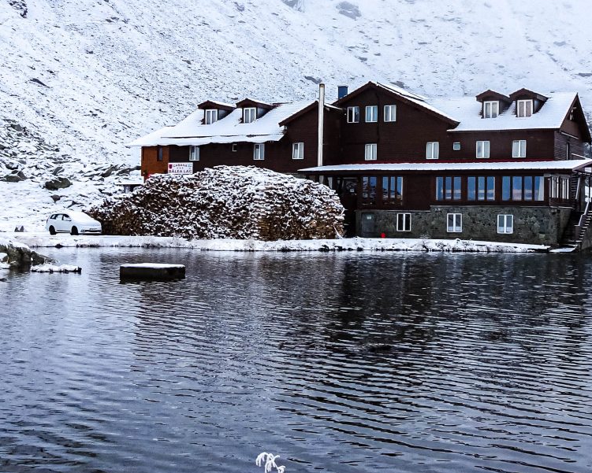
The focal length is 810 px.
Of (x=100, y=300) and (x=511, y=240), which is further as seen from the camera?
(x=511, y=240)

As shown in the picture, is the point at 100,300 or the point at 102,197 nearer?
the point at 100,300

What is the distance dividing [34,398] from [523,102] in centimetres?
5662

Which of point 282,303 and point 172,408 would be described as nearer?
point 172,408

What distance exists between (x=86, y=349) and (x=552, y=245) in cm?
4802

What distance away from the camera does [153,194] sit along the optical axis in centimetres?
5844

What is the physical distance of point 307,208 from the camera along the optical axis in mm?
56400

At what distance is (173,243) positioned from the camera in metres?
55.0

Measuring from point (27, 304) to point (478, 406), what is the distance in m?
15.0

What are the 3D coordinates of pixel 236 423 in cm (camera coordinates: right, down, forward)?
(-78, 243, 1063)

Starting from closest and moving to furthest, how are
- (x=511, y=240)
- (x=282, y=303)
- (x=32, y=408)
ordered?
1. (x=32, y=408)
2. (x=282, y=303)
3. (x=511, y=240)

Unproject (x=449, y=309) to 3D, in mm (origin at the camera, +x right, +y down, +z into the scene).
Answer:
(4231, 2014, 22397)

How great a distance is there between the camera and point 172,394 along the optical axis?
1220 centimetres

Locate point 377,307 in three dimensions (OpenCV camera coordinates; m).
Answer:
(2.29, 1.98, 22.72)

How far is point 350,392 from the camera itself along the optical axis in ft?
40.8

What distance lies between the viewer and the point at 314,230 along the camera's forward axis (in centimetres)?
5694

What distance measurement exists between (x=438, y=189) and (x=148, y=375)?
51622mm

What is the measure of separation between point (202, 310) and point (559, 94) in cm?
5063

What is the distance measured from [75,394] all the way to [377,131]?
57.7 meters

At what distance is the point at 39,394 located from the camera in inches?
477

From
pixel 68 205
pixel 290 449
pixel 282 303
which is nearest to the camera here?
pixel 290 449

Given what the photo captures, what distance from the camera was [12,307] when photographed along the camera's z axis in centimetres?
2205

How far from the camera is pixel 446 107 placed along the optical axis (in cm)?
6709
